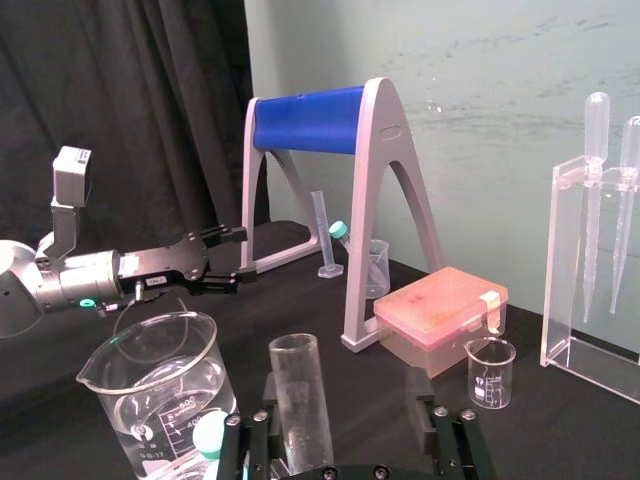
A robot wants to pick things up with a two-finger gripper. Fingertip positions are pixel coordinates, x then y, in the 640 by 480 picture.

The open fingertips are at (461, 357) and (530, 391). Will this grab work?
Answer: Yes

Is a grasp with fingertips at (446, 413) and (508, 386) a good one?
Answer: No

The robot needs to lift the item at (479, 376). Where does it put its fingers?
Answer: [[453, 373], [528, 382]]

